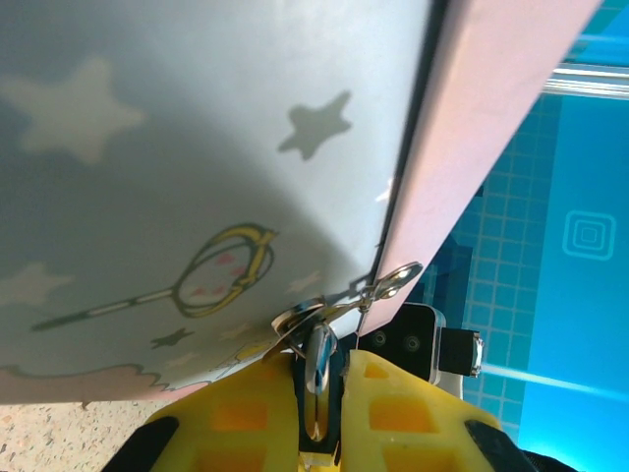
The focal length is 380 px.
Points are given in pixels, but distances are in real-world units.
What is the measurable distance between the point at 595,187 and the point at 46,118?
782 millimetres

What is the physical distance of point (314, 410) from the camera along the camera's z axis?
0.07 m

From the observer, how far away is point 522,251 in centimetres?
63.9

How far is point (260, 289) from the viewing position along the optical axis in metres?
0.06

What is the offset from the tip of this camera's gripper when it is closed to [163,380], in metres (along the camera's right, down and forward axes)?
(-0.033, -0.004, -0.013)

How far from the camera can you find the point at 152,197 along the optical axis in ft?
0.11

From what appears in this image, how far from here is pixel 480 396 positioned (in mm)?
623

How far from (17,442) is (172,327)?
0.479ft

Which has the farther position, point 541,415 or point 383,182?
point 541,415

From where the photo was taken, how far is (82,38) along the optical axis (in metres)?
0.02

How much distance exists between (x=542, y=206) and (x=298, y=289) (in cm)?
69.5

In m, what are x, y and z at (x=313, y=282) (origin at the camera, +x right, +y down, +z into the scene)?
(0.000, 0.009, 0.069)

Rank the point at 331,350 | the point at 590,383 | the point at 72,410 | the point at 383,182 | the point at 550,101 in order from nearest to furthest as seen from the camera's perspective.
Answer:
the point at 383,182, the point at 331,350, the point at 72,410, the point at 590,383, the point at 550,101

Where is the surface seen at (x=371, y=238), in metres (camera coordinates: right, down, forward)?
(0.009, 0.000, 0.064)

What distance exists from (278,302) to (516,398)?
27.00 inches

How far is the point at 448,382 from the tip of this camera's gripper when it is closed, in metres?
0.13

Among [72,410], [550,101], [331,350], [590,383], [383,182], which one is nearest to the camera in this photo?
[383,182]

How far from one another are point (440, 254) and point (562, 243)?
198mm

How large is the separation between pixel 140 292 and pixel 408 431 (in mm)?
50

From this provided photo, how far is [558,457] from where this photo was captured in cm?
59.3

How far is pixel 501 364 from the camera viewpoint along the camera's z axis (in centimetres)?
62.3

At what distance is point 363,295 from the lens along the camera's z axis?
0.293 feet

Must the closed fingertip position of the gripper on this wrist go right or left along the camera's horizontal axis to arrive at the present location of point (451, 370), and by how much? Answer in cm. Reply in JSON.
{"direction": "right", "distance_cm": 6.9}

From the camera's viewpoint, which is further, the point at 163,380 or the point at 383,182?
the point at 163,380

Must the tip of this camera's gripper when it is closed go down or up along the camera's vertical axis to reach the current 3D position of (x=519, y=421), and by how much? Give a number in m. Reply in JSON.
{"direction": "down", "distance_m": 0.265}

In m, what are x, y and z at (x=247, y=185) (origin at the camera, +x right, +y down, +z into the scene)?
(-0.007, -0.005, 0.039)
